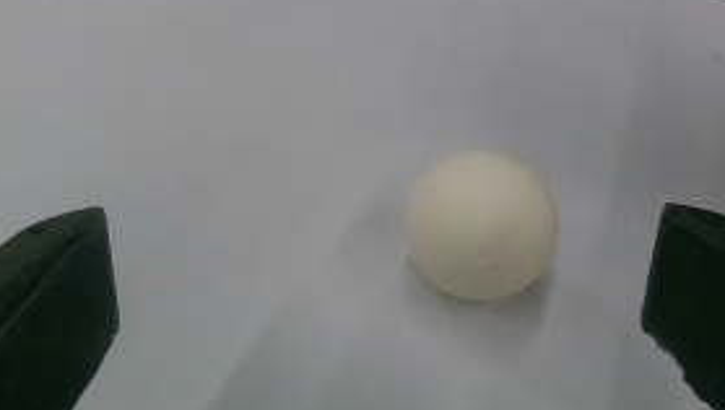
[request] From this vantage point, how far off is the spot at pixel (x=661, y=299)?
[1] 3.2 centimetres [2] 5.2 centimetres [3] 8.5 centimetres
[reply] [3] 8.5 centimetres
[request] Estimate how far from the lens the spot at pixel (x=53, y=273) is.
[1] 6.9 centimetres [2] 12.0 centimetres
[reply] [1] 6.9 centimetres
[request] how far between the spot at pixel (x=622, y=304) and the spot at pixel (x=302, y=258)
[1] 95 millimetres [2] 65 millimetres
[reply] [1] 95 millimetres
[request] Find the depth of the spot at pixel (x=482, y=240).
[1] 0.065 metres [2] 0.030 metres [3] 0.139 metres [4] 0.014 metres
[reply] [3] 0.139 metres
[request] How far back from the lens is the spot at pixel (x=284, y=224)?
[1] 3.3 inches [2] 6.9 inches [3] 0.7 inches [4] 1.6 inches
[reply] [2] 6.9 inches
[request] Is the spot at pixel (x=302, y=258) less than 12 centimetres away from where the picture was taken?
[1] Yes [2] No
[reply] [2] No
